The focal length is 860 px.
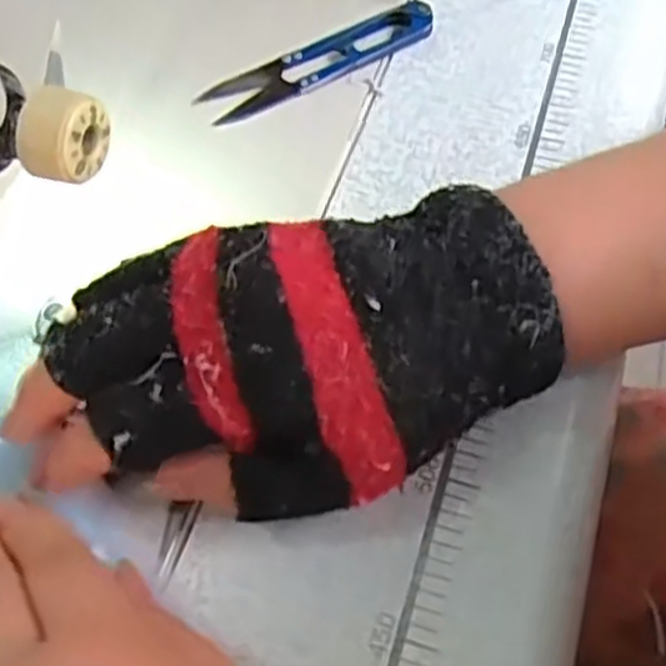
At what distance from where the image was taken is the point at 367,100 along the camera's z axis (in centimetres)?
35.8

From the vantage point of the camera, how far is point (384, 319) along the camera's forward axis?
0.23m

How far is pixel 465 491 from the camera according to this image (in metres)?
0.27

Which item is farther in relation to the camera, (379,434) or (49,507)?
(49,507)

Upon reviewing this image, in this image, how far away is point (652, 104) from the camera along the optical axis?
0.36 metres

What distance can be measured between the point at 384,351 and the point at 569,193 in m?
0.09

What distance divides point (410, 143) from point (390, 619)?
184mm

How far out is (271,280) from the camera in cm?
23.5

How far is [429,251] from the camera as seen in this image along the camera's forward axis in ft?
0.82

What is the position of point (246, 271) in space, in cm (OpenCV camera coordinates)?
(-2.3, -1.7, 23.4)

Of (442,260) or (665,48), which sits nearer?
(442,260)

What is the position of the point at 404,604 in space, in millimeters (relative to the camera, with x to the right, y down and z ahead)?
(21, 78, 252)

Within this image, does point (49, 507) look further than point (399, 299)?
Yes

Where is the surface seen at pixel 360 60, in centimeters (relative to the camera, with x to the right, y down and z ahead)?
(1.2, -11.6, 36.3)

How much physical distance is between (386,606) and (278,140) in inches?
7.71

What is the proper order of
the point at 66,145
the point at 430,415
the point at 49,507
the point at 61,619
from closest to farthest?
the point at 66,145 < the point at 61,619 < the point at 430,415 < the point at 49,507

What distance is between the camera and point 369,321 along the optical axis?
0.763ft

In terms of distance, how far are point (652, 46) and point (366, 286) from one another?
22.1cm

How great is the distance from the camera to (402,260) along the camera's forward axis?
249 millimetres

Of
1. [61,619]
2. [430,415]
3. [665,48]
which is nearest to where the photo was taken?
[61,619]

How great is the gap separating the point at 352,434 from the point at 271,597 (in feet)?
0.20

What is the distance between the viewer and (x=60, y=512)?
0.862ft

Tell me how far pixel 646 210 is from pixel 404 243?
7.8cm
